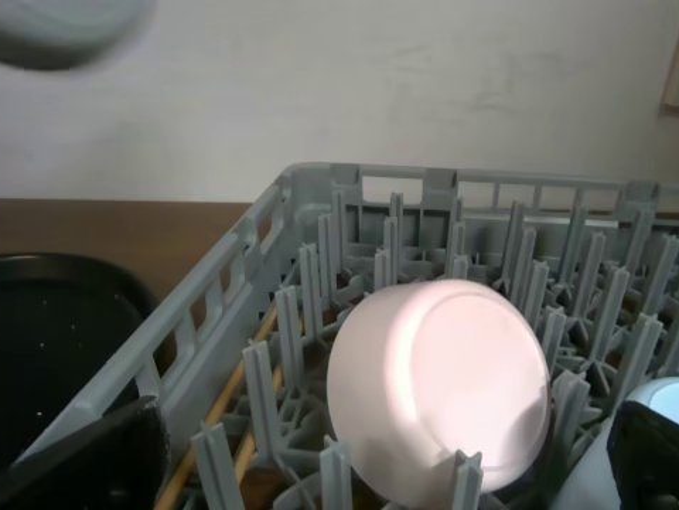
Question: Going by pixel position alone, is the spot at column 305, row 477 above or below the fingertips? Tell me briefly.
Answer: In the frame, the spot at column 305, row 477 is below the fingertips.

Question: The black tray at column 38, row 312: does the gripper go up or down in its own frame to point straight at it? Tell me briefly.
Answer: It's down.

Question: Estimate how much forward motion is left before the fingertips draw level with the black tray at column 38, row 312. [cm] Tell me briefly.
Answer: 27.5cm more.

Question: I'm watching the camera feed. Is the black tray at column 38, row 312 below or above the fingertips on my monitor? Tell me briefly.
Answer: In the image, the black tray at column 38, row 312 is above the fingertips.

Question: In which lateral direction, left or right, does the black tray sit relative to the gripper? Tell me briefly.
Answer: Left.

